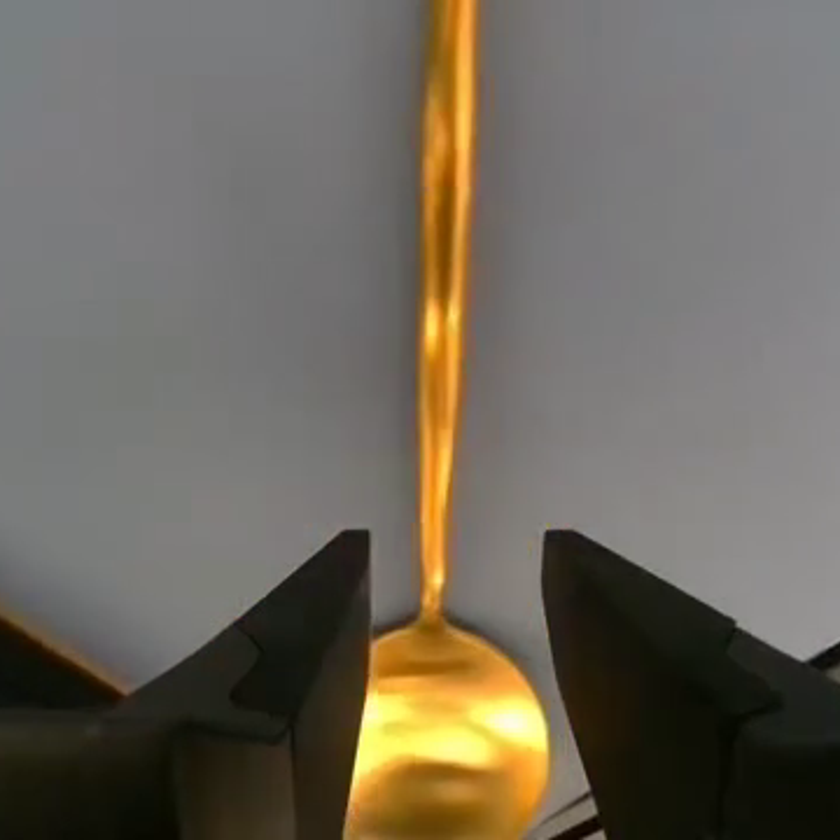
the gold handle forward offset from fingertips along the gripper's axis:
0.6 in
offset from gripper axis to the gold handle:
left by 0.0 in / up by 2.2 in
